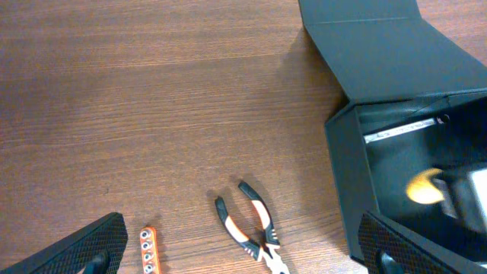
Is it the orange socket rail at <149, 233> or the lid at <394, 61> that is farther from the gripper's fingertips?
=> lid
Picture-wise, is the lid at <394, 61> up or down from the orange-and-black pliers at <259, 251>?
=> up
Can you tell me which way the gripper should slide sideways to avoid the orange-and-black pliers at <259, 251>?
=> left
